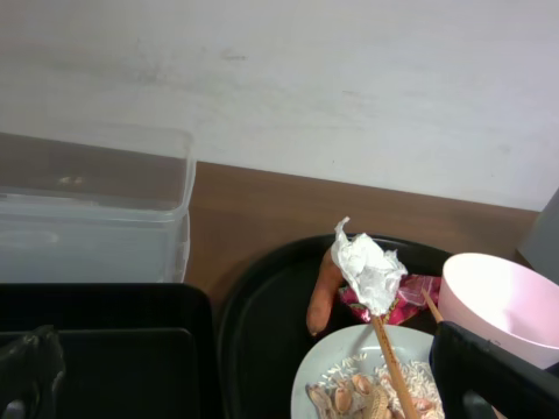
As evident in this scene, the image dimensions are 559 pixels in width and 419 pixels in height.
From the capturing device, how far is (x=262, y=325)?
328 millimetres

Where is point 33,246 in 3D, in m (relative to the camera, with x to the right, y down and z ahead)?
(-0.183, 0.027, 0.266)

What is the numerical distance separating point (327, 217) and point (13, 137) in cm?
47.0

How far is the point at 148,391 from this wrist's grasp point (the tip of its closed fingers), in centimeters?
20.2

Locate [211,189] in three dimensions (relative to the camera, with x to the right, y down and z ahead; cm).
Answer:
(-9.8, -2.9, 53.6)

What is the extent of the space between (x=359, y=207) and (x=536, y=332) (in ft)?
0.877

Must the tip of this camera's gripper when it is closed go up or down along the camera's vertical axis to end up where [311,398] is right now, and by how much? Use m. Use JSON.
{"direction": "down", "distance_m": 0.100}

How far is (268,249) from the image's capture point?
0.436m

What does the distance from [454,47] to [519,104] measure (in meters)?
0.143

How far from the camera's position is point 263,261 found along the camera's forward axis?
37.8cm

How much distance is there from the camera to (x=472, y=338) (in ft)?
0.277

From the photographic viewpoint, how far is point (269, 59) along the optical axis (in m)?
0.544

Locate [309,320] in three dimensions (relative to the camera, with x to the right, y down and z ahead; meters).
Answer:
(0.025, 0.098, 0.334)

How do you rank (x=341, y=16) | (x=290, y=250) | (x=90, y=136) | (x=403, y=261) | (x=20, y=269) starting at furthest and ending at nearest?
(x=90, y=136)
(x=341, y=16)
(x=403, y=261)
(x=290, y=250)
(x=20, y=269)

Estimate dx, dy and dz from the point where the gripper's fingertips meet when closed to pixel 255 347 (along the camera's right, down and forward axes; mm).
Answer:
(-12, 78, 212)

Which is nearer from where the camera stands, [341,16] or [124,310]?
[124,310]

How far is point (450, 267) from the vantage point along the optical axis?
0.382 m

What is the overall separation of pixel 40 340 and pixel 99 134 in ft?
1.874

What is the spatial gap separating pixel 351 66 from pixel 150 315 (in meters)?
0.442

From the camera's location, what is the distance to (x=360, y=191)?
2.062 feet

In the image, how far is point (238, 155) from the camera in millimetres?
613

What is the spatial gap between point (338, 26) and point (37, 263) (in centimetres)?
47.1

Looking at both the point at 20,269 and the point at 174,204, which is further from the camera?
the point at 174,204

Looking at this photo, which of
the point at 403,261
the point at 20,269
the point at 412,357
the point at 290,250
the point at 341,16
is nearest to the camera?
the point at 20,269

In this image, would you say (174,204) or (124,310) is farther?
(174,204)

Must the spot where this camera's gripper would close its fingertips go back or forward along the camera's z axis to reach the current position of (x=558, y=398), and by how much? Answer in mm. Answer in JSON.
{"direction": "back", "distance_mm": 32}

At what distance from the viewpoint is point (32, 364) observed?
7.8cm
